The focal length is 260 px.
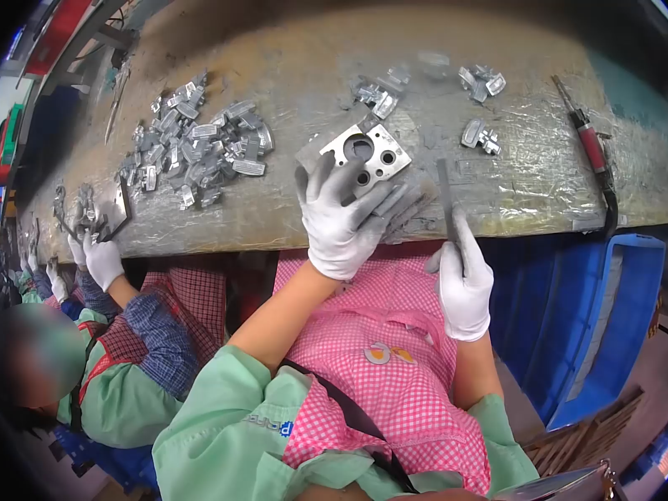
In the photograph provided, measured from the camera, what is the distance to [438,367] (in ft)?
1.138

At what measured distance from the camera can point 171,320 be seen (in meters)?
0.452

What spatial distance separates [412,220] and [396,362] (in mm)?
185

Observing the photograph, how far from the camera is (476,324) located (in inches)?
9.92

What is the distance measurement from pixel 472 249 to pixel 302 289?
200 millimetres

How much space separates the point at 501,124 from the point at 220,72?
0.488m

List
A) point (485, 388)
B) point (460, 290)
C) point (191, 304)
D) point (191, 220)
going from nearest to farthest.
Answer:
point (460, 290)
point (485, 388)
point (191, 220)
point (191, 304)

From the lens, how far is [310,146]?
1.075 ft

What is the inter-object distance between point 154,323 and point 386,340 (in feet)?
1.478

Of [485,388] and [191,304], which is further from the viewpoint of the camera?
[191,304]

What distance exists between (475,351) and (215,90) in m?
0.581

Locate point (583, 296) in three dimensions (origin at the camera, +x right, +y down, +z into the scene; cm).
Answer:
(55.3, 11.0, 36.0)

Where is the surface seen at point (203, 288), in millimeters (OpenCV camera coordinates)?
(-348, 103, 613)

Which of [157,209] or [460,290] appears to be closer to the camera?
[460,290]

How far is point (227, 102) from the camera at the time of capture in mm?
363

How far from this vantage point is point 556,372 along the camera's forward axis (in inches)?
15.80

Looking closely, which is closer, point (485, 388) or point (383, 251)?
point (485, 388)

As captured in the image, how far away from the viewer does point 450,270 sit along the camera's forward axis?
0.846 ft

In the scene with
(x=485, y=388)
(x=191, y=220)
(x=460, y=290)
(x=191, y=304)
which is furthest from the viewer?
(x=191, y=304)

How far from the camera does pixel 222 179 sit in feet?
1.236

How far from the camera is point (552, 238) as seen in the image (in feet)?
1.631

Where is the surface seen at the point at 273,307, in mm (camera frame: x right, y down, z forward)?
(-75, 71, 308)

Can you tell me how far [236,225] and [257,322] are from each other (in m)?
0.161
